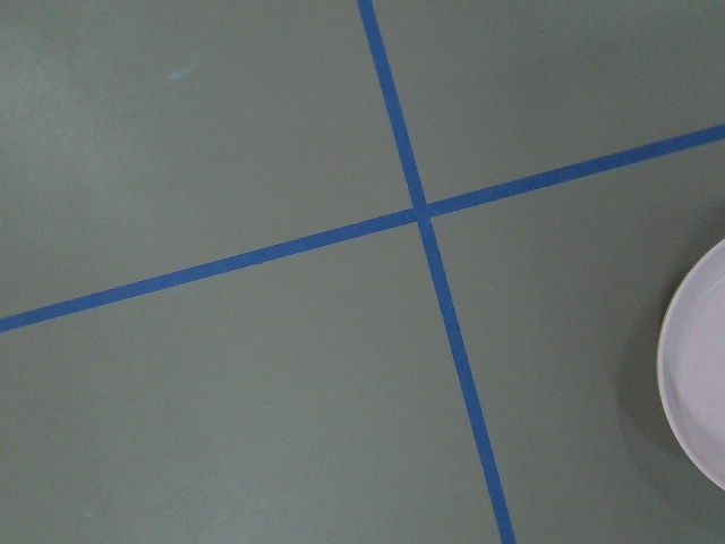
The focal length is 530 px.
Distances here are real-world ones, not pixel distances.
Quick check: how far is the spot at pixel [650, 198] from the spot at pixel [304, 414]?
29.0 cm
i need the depth for the spot at pixel [560, 290]
37.2 cm
What's the distance to the spot at pixel [530, 203] from the camera position?
37.1 cm
Along the viewing direction, how far away is the spot at pixel [670, 54]?
36.0 cm
The spot at pixel [650, 198] is how far from the camera?
36.5 cm
Estimate, in the real 3D scene, the distance from the spot at pixel [530, 203] to the spot at pixel [670, 54].
13.7 cm
